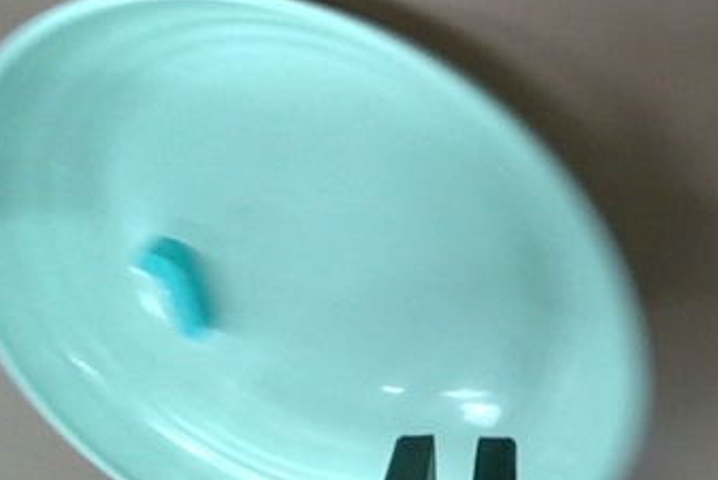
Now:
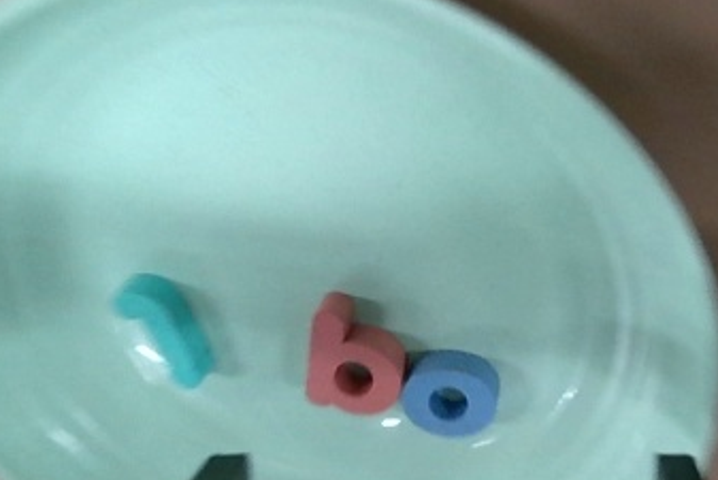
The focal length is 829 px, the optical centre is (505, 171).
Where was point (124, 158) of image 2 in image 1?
[158, 142]
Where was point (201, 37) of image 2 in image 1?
[231, 55]
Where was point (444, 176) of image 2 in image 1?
[418, 198]
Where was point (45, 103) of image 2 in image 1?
[99, 88]
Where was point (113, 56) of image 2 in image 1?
[158, 59]
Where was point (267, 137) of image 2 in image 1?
[276, 143]
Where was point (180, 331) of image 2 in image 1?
[186, 290]
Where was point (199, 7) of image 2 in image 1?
[231, 32]
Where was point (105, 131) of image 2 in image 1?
[145, 117]
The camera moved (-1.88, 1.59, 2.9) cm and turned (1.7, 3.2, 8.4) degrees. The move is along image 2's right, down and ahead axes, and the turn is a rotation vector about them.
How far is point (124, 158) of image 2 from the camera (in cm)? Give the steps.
Match in image 1: (158, 142)
Lens distortion: small
With the camera's turn undone = (158, 142) rotated by (-1.7, -3.2, -8.4) degrees = (104, 222)
Disparity in y = 222 - 158 = 64 px
Pixels from centre = 222 - 171 = 51 px
Depth = (focal length × move down - pixels from centre × move ahead) / disparity = (829 × 1.59 - 51 × 2.9) / 64 = (1318.11 - 147.9) / 64 = 1170.21 / 64 = 18.3 cm
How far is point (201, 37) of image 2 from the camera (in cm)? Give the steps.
Match in image 1: (231, 55)
Lens distortion: small
With the camera's turn undone = (231, 55) rotated by (-1.7, -3.2, -8.4) degrees = (167, 123)
Disparity in y = 123 - 37 = 86 px
Pixels from centre = 123 - 171 = -48 px
Depth = (focal length × move down - pixels from centre × move ahead) / disparity = (829 × 1.59 - (-48) × 2.9) / 86 = (1318.11 - (-139.2)) / 86 = 1457.31 / 86 = 16.9 cm
